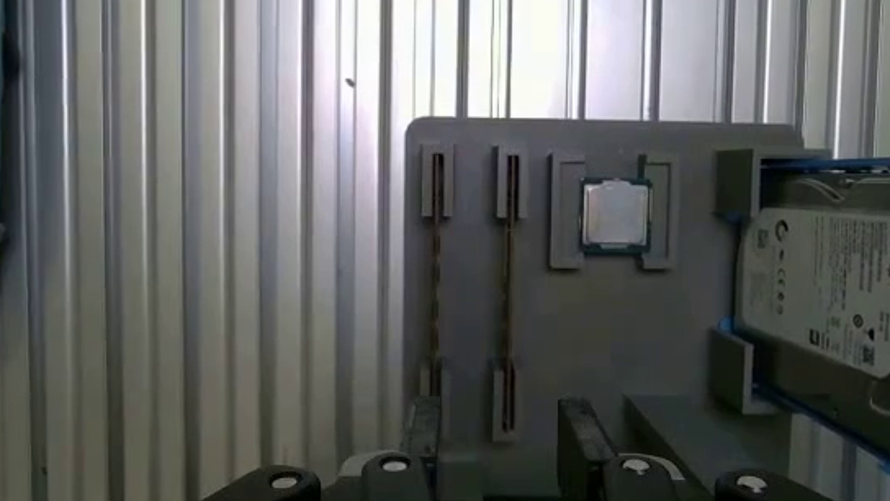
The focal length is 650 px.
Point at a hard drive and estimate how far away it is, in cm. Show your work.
Position in the image: (854, 262)
Edge pixels: (855, 172), (855, 436)
Size in the image = 436 - 172 = 264 px
Physical size ~ 9.9 cm
Depth = focal length * physical size / size in the image = 650 * 9.9 / 264 = 24.4 cm
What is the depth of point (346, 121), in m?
0.33
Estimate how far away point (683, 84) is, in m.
0.34
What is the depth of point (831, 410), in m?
0.26
